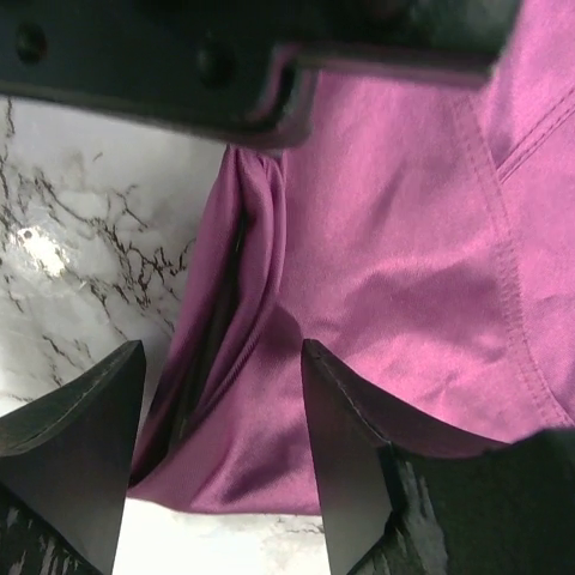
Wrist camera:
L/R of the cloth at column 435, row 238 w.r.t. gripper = right
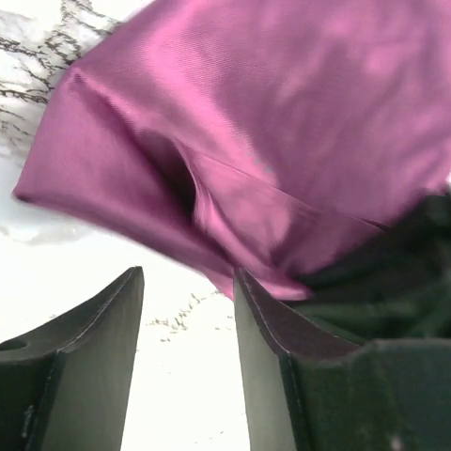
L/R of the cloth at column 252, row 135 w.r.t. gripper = right
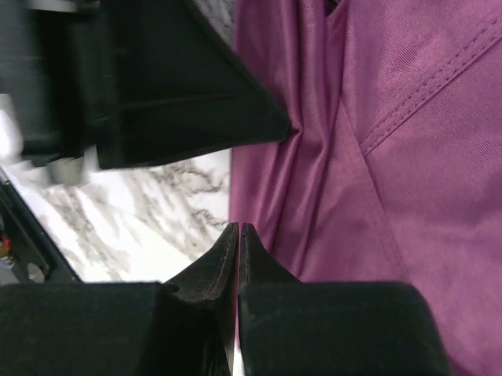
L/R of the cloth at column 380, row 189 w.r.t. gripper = right
